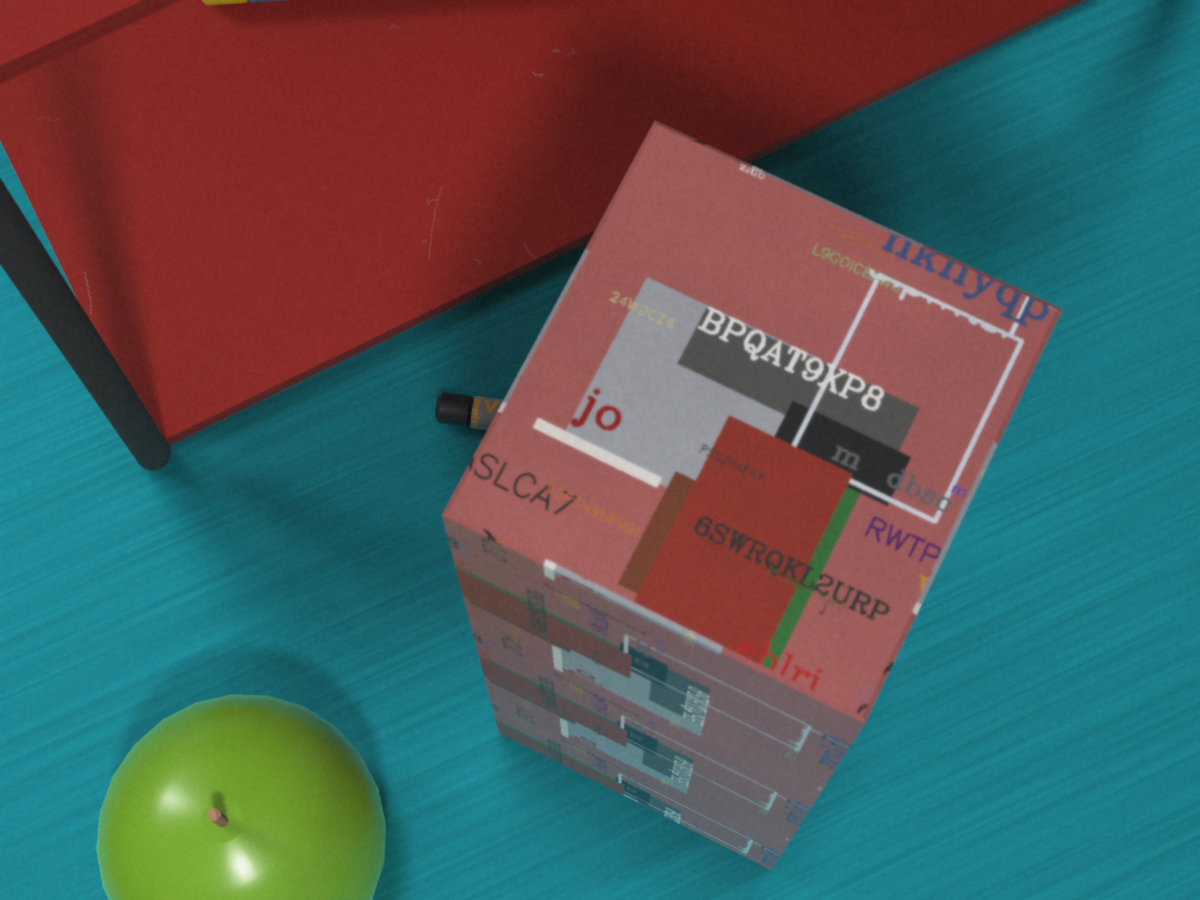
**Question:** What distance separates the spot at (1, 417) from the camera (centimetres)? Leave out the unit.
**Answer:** 55.8

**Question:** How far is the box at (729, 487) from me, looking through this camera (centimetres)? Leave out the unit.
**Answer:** 34.7

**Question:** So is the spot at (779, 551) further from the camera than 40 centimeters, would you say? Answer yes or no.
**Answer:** No

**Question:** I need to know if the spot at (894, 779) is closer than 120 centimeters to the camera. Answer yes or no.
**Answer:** Yes

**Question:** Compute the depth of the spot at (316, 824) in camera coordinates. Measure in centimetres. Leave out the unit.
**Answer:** 48.0

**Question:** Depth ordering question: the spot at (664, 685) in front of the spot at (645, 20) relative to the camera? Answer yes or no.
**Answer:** Yes

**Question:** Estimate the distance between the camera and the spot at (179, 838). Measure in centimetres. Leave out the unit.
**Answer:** 47.6

